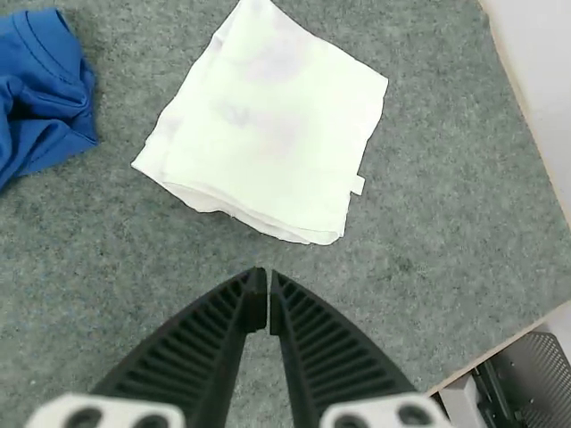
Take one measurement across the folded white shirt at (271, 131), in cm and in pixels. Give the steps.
True span ~ 15.9 cm
Endpoints: (187, 75), (361, 191)
Span in pixels = sqrt((361 - 187)**2 + (191 - 75)**2) = 209 px
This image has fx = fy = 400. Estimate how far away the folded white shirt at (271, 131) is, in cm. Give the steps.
Depth = focal length * true span / span in pixels = 400 * 15.9 / 209 = 30.4 cm
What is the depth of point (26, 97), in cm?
24.5
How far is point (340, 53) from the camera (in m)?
0.335
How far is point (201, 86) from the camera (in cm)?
29.4
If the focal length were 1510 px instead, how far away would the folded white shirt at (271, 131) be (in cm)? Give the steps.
Depth = focal length * true span / span in pixels = 1510 * 15.9 / 209 = 114.9 cm
